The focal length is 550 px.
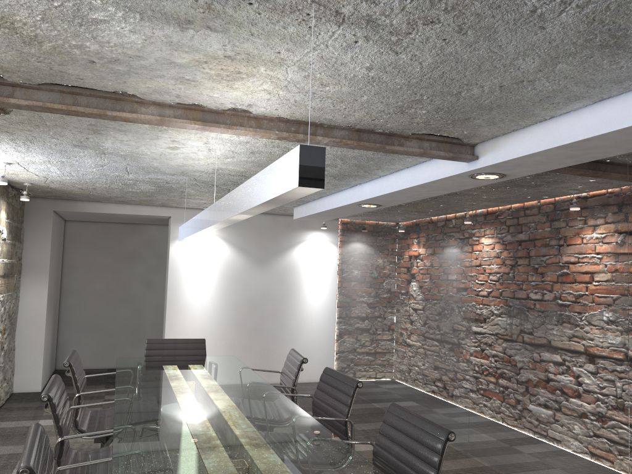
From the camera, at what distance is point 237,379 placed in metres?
3.52

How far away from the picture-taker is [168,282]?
655 centimetres

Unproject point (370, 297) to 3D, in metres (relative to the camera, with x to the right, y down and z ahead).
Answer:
(0.62, 0.69, 6.29)

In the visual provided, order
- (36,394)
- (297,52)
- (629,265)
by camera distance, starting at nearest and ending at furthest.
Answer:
(297,52) < (629,265) < (36,394)

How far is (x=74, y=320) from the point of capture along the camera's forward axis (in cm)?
743

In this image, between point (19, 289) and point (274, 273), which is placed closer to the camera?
point (19, 289)

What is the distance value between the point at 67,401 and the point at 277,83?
1962 millimetres

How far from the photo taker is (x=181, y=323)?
658 cm

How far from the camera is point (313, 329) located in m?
7.13

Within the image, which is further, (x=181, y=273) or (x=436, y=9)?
(x=181, y=273)

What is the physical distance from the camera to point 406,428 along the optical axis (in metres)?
2.26

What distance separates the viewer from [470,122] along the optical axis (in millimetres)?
2616

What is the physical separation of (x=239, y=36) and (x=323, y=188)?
25.7 inches

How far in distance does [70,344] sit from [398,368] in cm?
454

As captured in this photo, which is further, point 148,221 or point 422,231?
point 148,221

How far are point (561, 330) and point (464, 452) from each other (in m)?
1.49

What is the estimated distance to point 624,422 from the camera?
10.1ft

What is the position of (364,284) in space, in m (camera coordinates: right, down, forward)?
(0.57, 0.56, 6.45)

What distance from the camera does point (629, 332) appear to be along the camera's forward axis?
308 cm

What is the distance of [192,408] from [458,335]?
8.59 feet

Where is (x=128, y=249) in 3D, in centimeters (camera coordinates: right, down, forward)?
(-264, 17, 771)

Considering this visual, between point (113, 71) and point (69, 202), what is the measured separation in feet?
15.1

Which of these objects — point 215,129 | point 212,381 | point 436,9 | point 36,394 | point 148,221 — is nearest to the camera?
point 436,9
